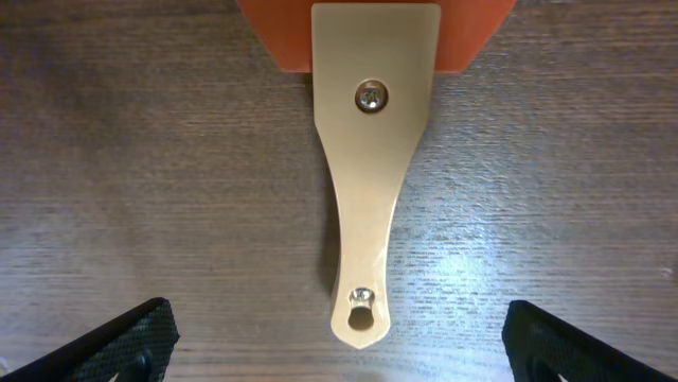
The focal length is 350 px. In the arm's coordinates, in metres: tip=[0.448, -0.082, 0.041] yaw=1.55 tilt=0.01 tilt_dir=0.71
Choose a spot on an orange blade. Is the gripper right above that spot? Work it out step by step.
Orange blade: pixel (277, 33)
Where the gripper would land: (335, 250)
Gap right in the picture ≈ -0.016 m
Gap up in the picture ≈ 0.071 m
Picture right, in the arm's axes = (cos(yaw), sin(yaw)) = (cos(1.55), sin(1.55)) = (0.021, 1.000)
Picture up, in the arm's axes = (-sin(yaw), cos(yaw)) = (-1.000, 0.021)
Move = gap right × picture right + gap up × picture up = -0.016 × (0.021, 1.000) + 0.071 × (-1.000, 0.021) = (-0.071, -0.015) m
Goal = tip + move = (0.448, -0.082) + (-0.071, -0.015) = (0.377, -0.097) m
Length of the move = √((-0.071)² + (-0.015)²) = 0.073 m
Lined up (within 0.02 m)? 0.073 ≥ 0.02, so no
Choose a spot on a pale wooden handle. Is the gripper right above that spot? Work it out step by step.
Pale wooden handle: pixel (373, 191)
Where the gripper would land: (335, 250)
Gap right in the picture ≈ 0.013 m
Gap up in the picture ≈ 0.023 m
Picture right, in the arm's axes = (cos(yaw), sin(yaw)) = (cos(1.55), sin(1.55)) = (0.021, 1.000)
Picture up, in the arm's axes = (-sin(yaw), cos(yaw)) = (-1.000, 0.021)
Move = gap right × picture right + gap up × picture up = 0.013 × (0.021, 1.000) + 0.023 × (-1.000, 0.021) = (-0.023, 0.013) m
Goal = tip + move = (0.448, -0.082) + (-0.023, 0.013) = (0.425, -0.069) m
Length of the move = √((-0.023)² + 0.013²) = 0.026 m
Lined up (within 0.02 m)? 0.026 ≥ 0.02, so no
